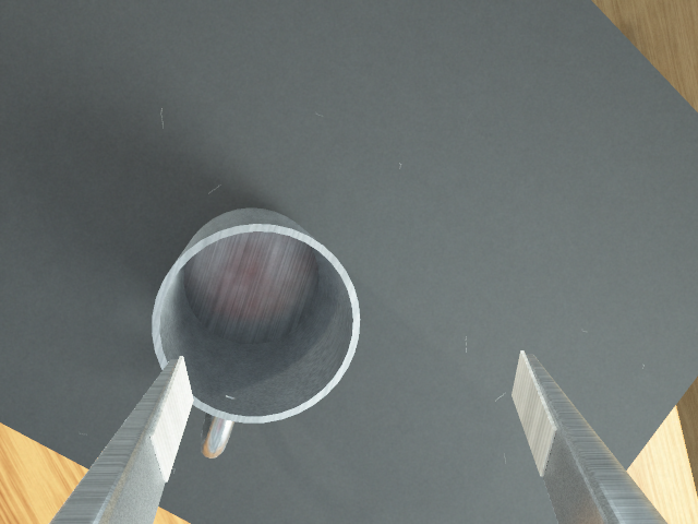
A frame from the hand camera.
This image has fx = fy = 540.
Query: If I'm looking through this camera, how far away is the mug at (255, 321)?
Result: 31.9 centimeters
Query: Quick one: depth of the point at (363, 357)?
Result: 34.1 centimeters
Query: What's the camera depth reading for the point at (170, 178)?
Result: 30.1 centimeters
Query: How much distance separates the camera from the point at (566, 204)?
Result: 35.2 centimeters
Query: Depth of the point at (225, 455) from the viewer?
Result: 33.3 centimeters
